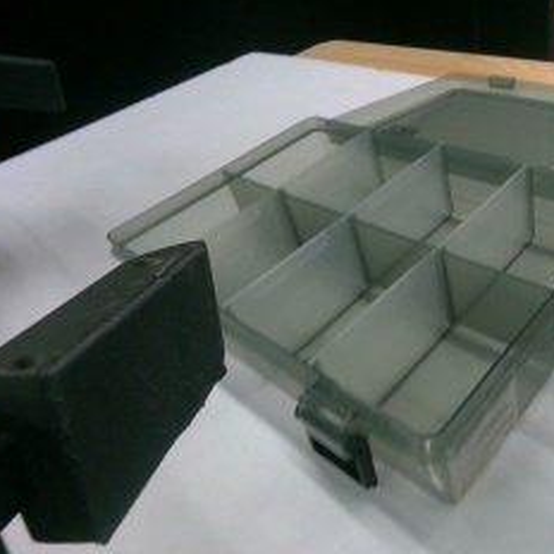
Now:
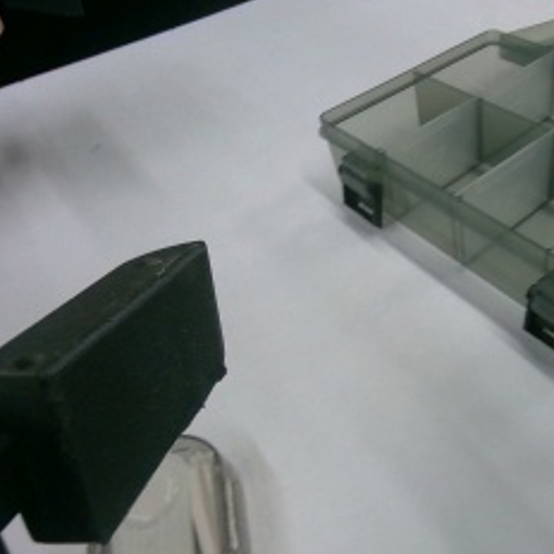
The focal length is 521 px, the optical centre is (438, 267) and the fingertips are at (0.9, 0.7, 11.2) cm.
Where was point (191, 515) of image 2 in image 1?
out of view
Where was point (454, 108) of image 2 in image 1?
[251, 206]
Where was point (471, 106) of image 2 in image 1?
[272, 200]
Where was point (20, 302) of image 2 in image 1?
out of view
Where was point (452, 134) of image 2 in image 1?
[256, 233]
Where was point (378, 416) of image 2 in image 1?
out of view
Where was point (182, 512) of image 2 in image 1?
out of view
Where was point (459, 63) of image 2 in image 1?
[277, 156]
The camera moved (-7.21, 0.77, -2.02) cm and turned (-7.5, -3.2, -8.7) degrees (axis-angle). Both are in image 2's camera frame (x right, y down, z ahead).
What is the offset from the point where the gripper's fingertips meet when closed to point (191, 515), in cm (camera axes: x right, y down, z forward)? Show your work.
Match in image 1: out of view, so can't triangulate
Estimated depth ≈ 15.7 cm
Right of the camera = (x - centre x) * depth / focal length = (191 - 438) * 15.7 / 521 = -7.4 cm
Down from the camera = (y - centre y) * depth / focal length = (515 - 267) * 15.7 / 521 = 7.5 cm
From the fingertips = (right, down, depth) - fingertips = (-7.4, 7.5, 15.7) - (0.9, 0.7, 11.2) = (-8.3, 6.8, 4.5) cm
Between the fingers? no
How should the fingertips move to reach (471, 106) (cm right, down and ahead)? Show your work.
Match in image 1: (272, 200)
Lens distortion: small
Corrected for the turn = (272, 200) rotated by (7.5, 3.2, 8.7) degrees = (317, 108)
Parallax in x = 317 - 471 = -154 px
Pixels from centre = 317 - 438 = -121 px
Depth = (focal length * move right - pixels from centre * move ahead) / parallax = (521 * (-7.21) - (-121) * (-2.02)) / (-154) = (-3756.41 - 244.42) / (-154) = -4000.83 / (-154) = 26.0 cm
Right of the camera = (x - centre x) * depth / focal length = (471 - 438) * 26.0 / 521 = 1.6 cm
Down from the camera = (y - centre y) * depth / focal length = (106 - 267) * 26.0 / 521 = -8.0 cm
From the fingertips = (right, down, depth) - fingertips = (1.6, -8.0, 26.0) - (0.9, 0.7, 11.2) = (0.7, -8.7, 14.8) cm
Between the fingers? no
